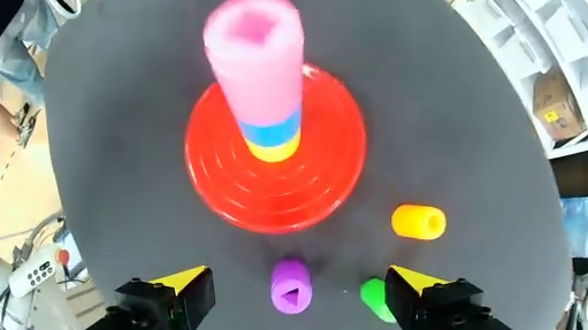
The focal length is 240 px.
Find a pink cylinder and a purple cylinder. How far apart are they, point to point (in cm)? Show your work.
Pink cylinder: at (252, 32), depth ≈ 7.0 cm
Purple cylinder: at (291, 291), depth ≈ 18.2 cm
Offset in the image plane ≈ 13.8 cm
Depth offset = 18.2 − 7.0 = 11.2 cm
Distance = √(offset in the image plane² + depth offset²) = √(13.8² + 11.2²) = 17.8 cm
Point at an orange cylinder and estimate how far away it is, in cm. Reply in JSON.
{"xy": [413, 221], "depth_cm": 19.9}
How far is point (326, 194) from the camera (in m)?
0.212
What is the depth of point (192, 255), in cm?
21.8
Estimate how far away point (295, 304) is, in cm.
17.1
